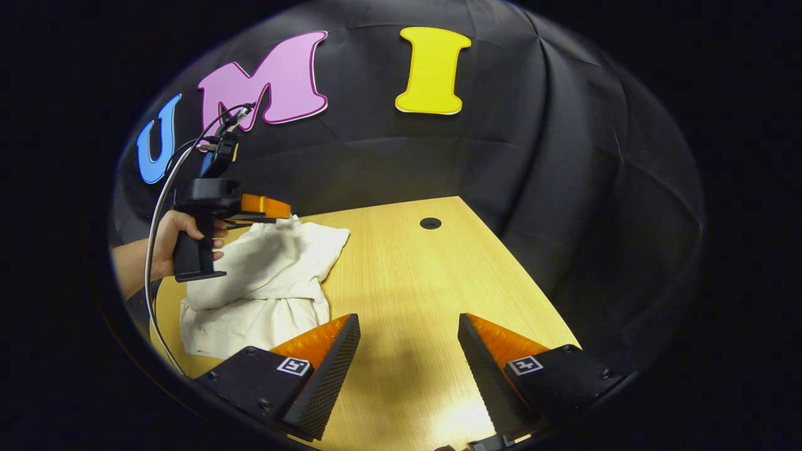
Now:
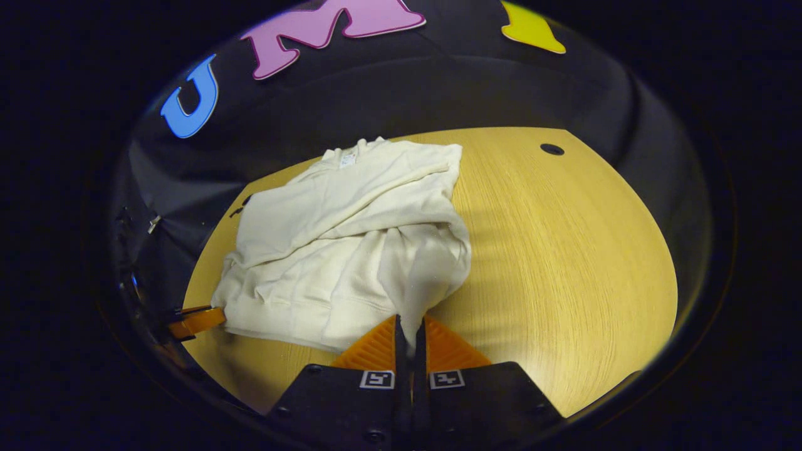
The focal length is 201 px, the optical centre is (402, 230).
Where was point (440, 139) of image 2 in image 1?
[339, 219]
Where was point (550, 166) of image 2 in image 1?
[420, 242]
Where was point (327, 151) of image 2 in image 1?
[254, 224]
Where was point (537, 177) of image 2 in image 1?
[402, 255]
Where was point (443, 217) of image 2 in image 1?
[312, 295]
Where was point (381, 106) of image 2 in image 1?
[293, 190]
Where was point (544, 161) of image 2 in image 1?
[417, 237]
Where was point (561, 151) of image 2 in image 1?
[438, 224]
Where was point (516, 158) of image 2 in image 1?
[392, 238]
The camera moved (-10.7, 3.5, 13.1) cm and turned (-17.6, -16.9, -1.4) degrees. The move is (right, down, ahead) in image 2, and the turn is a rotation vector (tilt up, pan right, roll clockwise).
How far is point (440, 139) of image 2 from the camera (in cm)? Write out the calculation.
Same point in image 1: (339, 219)
Lens distortion: too large to triangulate
Depth ≈ 43.8 cm
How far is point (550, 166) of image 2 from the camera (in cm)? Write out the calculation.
Same point in image 1: (420, 242)
Lens distortion: too large to triangulate
Depth ≈ 29.4 cm
